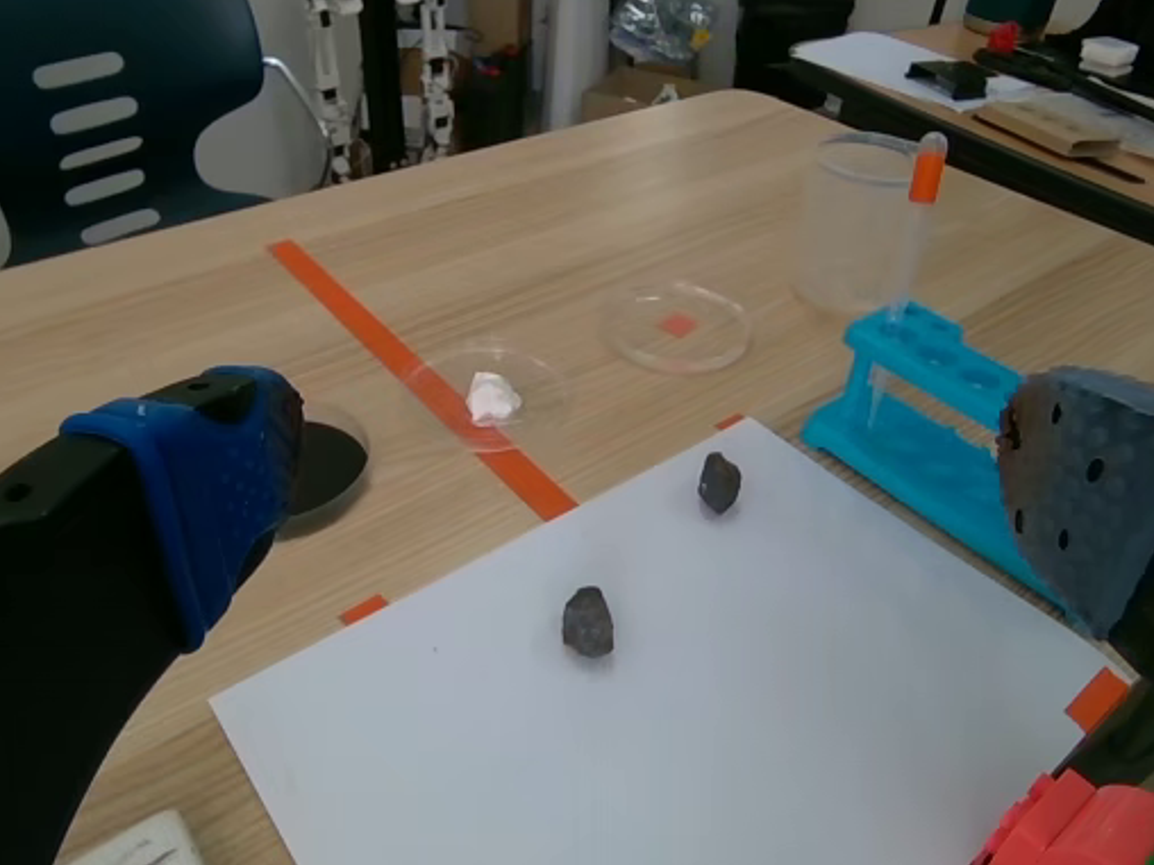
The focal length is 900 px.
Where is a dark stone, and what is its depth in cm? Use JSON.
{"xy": [587, 618], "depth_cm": 34.4}
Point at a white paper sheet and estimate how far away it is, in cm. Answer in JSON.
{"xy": [823, 709], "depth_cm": 33.7}
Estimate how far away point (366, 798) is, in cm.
30.1
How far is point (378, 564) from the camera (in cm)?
38.4
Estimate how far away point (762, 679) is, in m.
0.35
